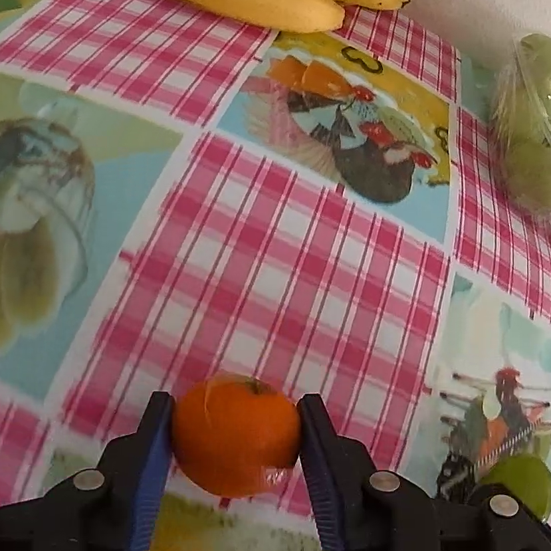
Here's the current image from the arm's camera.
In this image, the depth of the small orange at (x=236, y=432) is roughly 0.10 m.
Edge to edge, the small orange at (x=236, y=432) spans 0.03 m.
